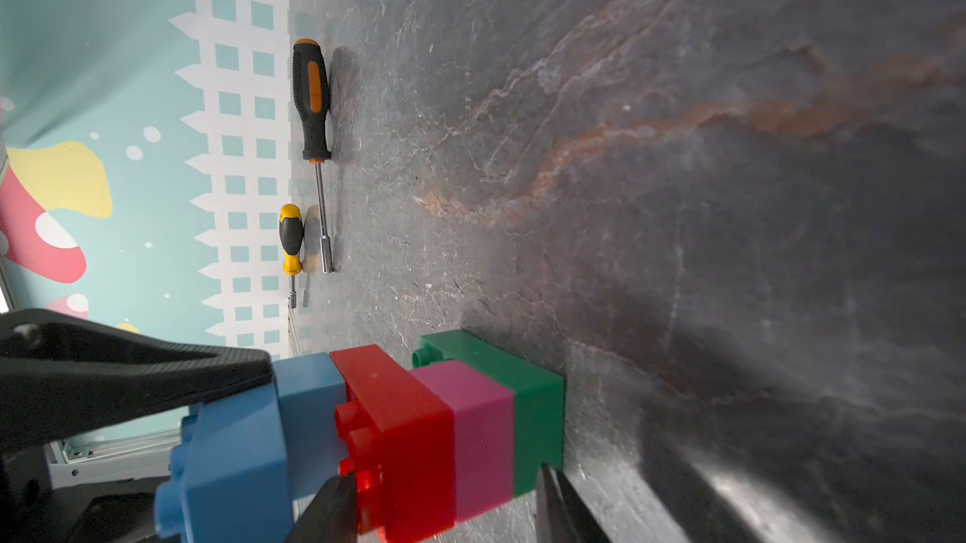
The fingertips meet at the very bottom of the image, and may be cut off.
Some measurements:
### Determine the left-right offset of the orange-and-black driver near (x=312, y=100) from the fingertips. [cm] Digits only. Positive means right.
-12.2

### How far must I push the gripper forward so the fingertips line up with the orange-and-black driver near (x=312, y=100)? [cm] Digits only.
31.4

### Gripper frame: the orange-and-black driver near (x=312, y=100)'s up/down offset from the tool axis? [cm] Digits only. Count up as positive.
+7.7

